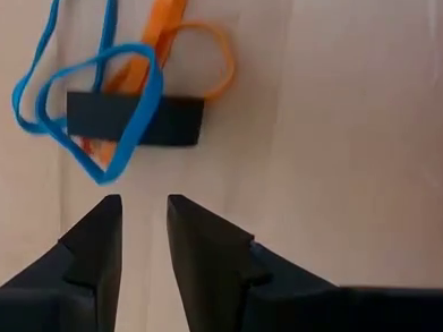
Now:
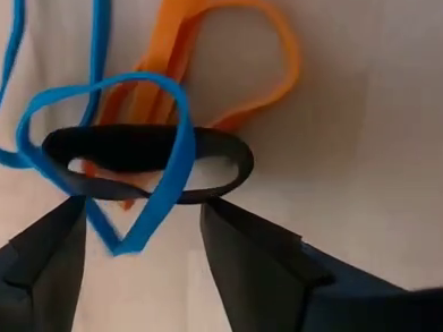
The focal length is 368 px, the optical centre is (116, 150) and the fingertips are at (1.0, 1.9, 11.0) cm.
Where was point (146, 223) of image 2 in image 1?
[119, 160]
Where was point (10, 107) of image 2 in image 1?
[34, 85]
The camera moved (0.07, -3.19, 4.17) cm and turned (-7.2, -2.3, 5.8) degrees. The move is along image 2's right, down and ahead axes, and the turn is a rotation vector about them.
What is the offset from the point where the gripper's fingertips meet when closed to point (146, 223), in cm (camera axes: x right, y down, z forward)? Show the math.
Same point in image 1: (119, 160)
Lens distortion: small
With the camera's turn undone = (119, 160) rotated by (7.2, 2.3, -5.8) degrees = (132, 113)
Disparity in y = 113 - 223 = -110 px
Pixels from centre = 113 - 150 = -37 px
Depth = (focal length * move down - pixels from centre * move ahead) / disparity = (368 * (-3.19) - (-37) * 4.17) / (-110) = (-1173.92 - (-154.29)) / (-110) = -1019.63 / (-110) = 9.3 cm
Right of the camera = (x - centre x) * depth / focal length = (146 - 116) * 9.3 / 368 = 0.8 cm
Down from the camera = (y - centre y) * depth / focal length = (223 - 150) * 9.3 / 368 = 1.8 cm
Offset = (right, down, depth) - fingertips = (0.8, 1.8, 9.3) - (1.0, 1.9, 11.0) = (-0.2, -0.1, -1.7) cm
Between the fingers? yes
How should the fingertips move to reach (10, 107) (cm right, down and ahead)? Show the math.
Same point in image 1: (34, 85)
Lens distortion: small
With the camera's turn undone = (34, 85) rotated by (7.2, 2.3, -5.8) degrees = (39, 45)
Disparity in y = 45 - 107 = -62 px
Pixels from centre = 45 - 150 = -105 px
Depth = (focal length * move down - pixels from centre * move ahead) / disparity = (368 * (-3.19) - (-105) * 4.17) / (-62) = (-1173.92 - (-437.85)) / (-62) = -736.07 / (-62) = 11.9 cm
Right of the camera = (x - centre x) * depth / focal length = (10 - 116) * 11.9 / 368 = -3.4 cm
Down from the camera = (y - centre y) * depth / focal length = (107 - 150) * 11.9 / 368 = -1.4 cm
Offset = (right, down, depth) - fingertips = (-3.4, -1.4, 11.9) - (1.0, 1.9, 11.0) = (-4.4, -3.3, 0.9) cm
Between the fingers? no
